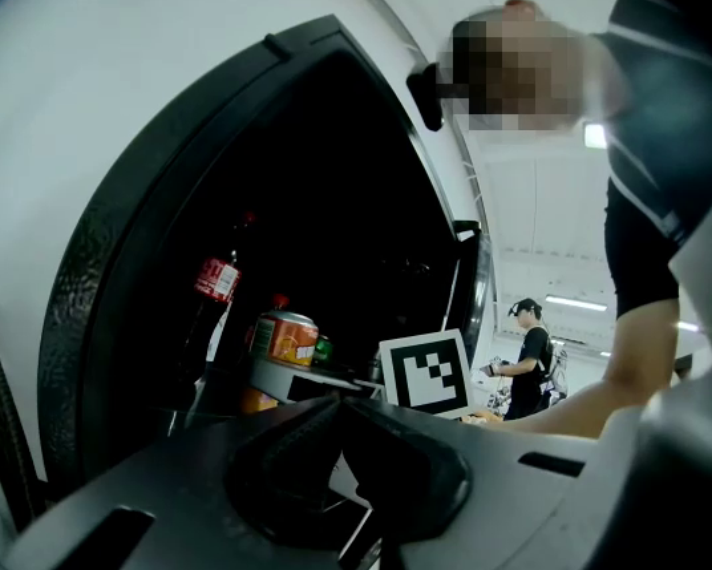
Which of the can seen at 287,339 and point 480,255 is the camera farther from? Use a full sentence.
Answer:
Comparing the can seen at 287,339 with point 480,255, the object at greater depth is point 480,255.
Find the depth of point 257,383. (Unit: inches) Use a full sentence.
Answer:
The camera sees point 257,383 at a depth of 6 inches.
Which of point 388,384 and point 465,221 is the camera farther from? Use a full sentence.
Answer:
Out of point 388,384 and point 465,221, the one further from the camera is point 465,221.
